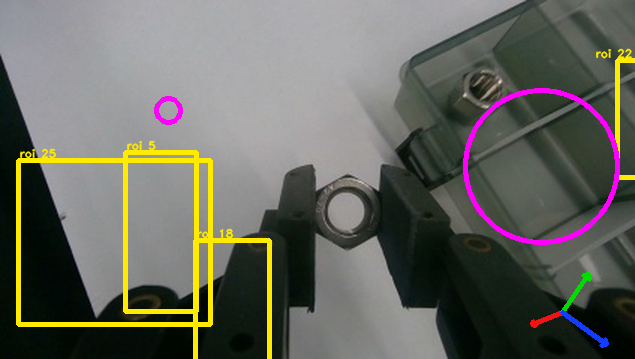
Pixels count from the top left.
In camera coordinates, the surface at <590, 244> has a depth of 118 mm.
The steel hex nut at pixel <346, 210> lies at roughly 163 mm from the camera.
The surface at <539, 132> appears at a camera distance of 169 mm.
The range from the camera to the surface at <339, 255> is 160 mm.
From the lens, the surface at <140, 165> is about 173 mm away.
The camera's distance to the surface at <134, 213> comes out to 167 mm.
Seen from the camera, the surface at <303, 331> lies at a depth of 153 mm.
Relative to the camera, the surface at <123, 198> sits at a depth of 169 mm.
